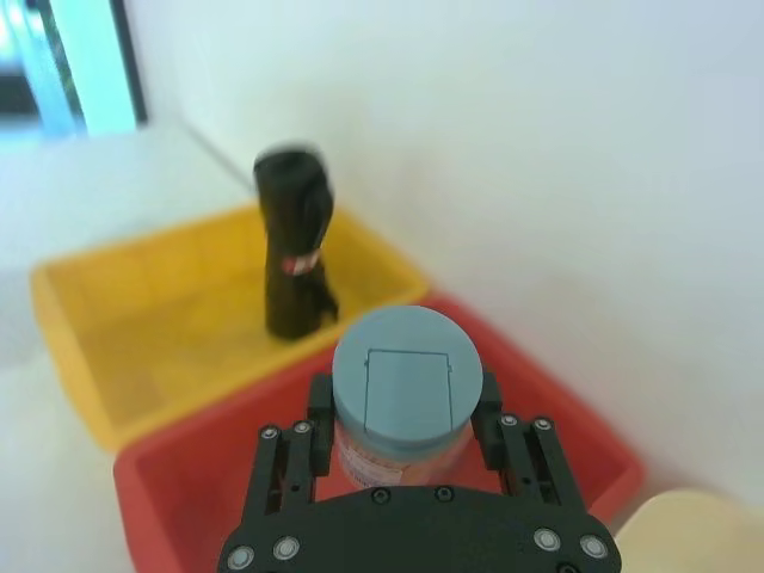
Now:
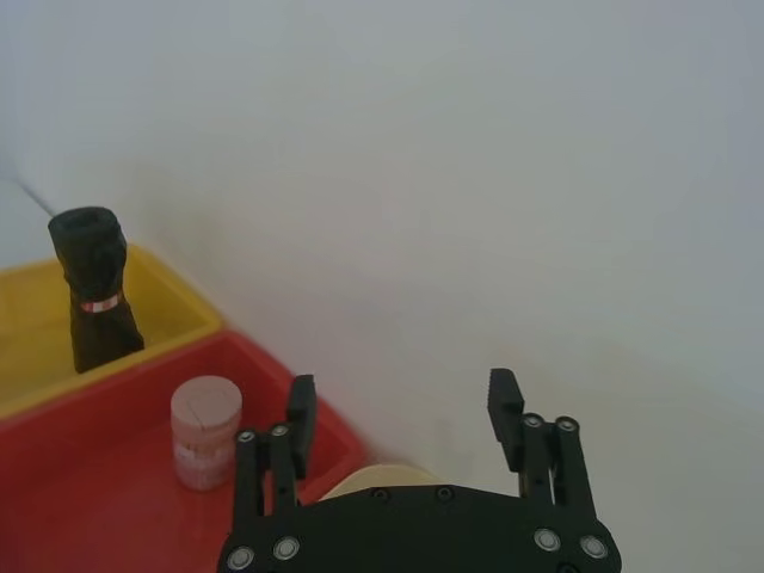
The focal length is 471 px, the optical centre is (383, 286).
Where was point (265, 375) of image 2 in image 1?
[495, 357]
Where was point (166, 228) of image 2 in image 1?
[356, 172]
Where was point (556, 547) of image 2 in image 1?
on the gripper
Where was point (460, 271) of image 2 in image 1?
out of view
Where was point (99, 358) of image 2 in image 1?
[295, 325]
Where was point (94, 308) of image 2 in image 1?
[295, 270]
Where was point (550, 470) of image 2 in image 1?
on the gripper
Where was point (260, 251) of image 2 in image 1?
[498, 199]
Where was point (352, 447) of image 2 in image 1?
[630, 464]
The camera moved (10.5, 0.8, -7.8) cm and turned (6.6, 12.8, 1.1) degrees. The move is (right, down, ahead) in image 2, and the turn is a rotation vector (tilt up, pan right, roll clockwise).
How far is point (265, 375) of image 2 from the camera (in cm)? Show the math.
Same point in image 1: (495, 357)
Lens distortion: small
Corrected for the turn = (495, 357) rotated by (-6.6, -12.8, -1.1) degrees = (391, 410)
Parallax in x = 391 − 265 = 126 px
Pixels from centre = 391 − 383 = 8 px
Depth = (focal length × move right − pixels from centre × move ahead) / parallax = (471 × 10.5 − 8 × (-7.8)) / 126 = (4945.5 − (-62.4)) / 126 = 5007.9 / 126 = 39.7 cm
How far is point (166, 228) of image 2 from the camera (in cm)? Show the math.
Same point in image 1: (356, 172)
Lens distortion: small
Corrected for the turn = (356, 172) rotated by (-6.6, -12.8, -1.1) degrees = (247, 227)
Parallax in x = 247 − 166 = 81 px
Pixels from centre = 247 − 383 = -136 px
Depth = (focal length × move right − pixels from centre × move ahead) / parallax = (471 × 10.5 − (-136) × (-7.8)) / 81 = (4945.5 − 1060.8) / 81 = 3884.7 / 81 = 48.0 cm
